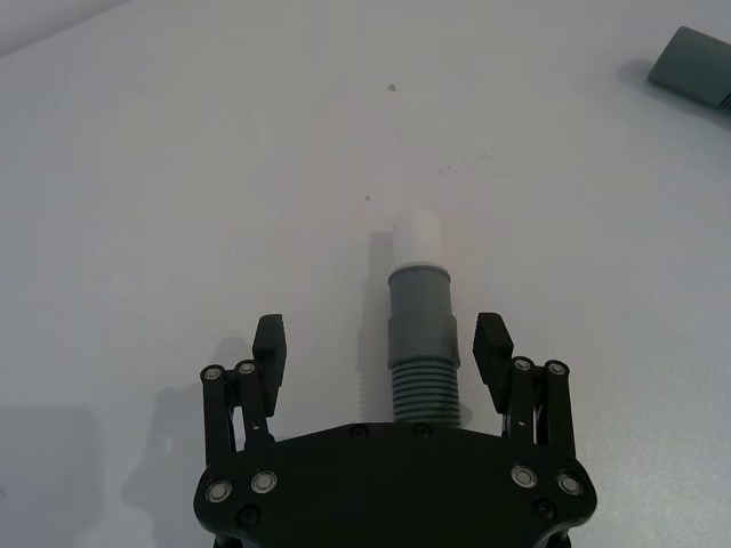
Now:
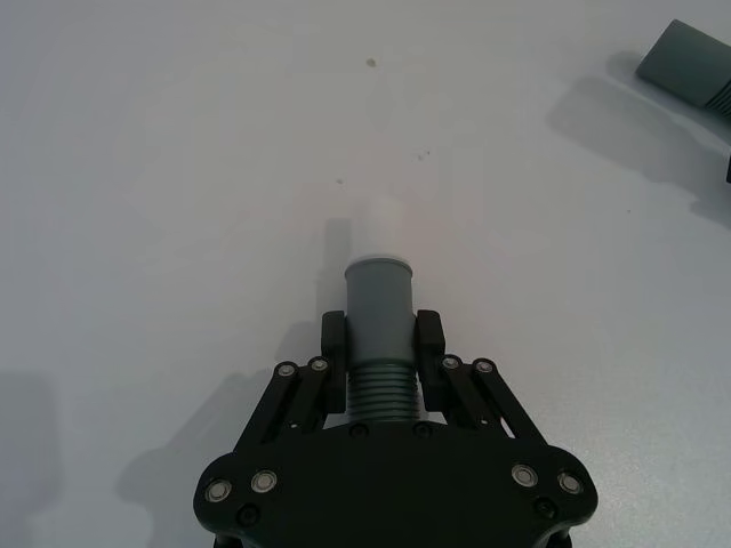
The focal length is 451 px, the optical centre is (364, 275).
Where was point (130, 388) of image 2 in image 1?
[194, 393]
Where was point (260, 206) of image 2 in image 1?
[301, 225]
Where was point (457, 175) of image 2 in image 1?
[481, 186]
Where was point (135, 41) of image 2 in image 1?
[182, 85]
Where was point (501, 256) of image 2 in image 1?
[528, 259]
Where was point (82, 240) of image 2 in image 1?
[146, 263]
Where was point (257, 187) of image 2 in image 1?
[297, 208]
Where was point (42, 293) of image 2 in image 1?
[114, 312]
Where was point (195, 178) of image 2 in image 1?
[241, 203]
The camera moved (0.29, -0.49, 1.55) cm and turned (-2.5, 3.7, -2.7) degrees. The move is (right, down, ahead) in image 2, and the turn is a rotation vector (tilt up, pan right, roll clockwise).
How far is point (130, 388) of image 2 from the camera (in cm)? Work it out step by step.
In image 1: (194, 393)
Lens distortion: small
Corrected for the turn = (194, 393) rotated by (2.5, -3.7, 2.7) degrees = (157, 366)
Disparity in x = 157 − 130 = 27 px
Pixels from centre = 157 − 364 = -207 px
Depth = (focal length × move right − pixels from centre × move ahead) ÷ disparity = (451 × 0.29 − (-207) × 1.55) ÷ 27 = (130.79 − (-320.85)) ÷ 27 = 451.64 ÷ 27 = 16.7 cm
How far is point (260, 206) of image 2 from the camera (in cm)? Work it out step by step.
In image 1: (301, 225)
Lens distortion: small
Corrected for the turn = (301, 225) rotated by (2.5, -3.7, 2.7) degrees = (273, 201)
Disparity in x = 273 − 260 = 13 px
Pixels from centre = 273 − 364 = -91 px
Depth = (focal length × move right − pixels from centre × move ahead) ÷ disparity = (451 × 0.29 − (-91) × 1.55) ÷ 13 = (130.79 − (-141.05)) ÷ 13 = 271.84 ÷ 13 = 20.9 cm
